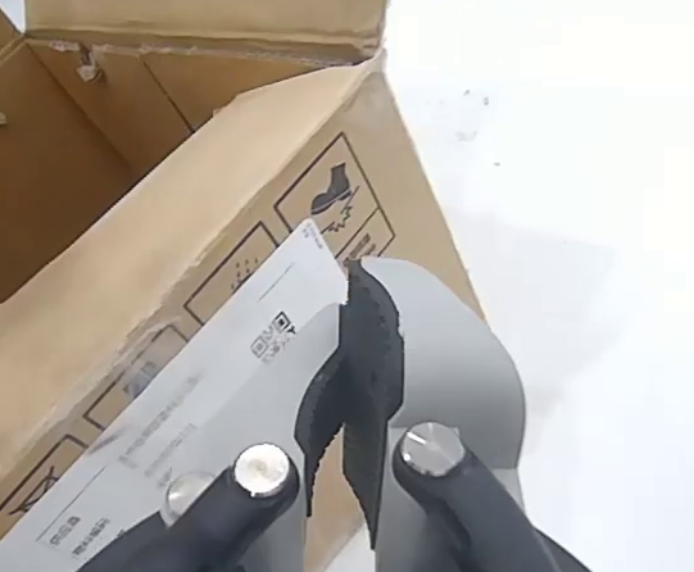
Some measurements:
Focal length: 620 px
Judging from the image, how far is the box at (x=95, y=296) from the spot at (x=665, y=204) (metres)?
0.267 m

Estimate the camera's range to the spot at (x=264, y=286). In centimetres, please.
17.8 cm

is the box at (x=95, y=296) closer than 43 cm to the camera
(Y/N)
Y

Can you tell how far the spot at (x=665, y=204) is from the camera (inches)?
12.0 in

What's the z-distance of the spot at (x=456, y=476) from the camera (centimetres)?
8.0 cm

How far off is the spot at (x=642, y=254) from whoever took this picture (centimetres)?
29.3 cm

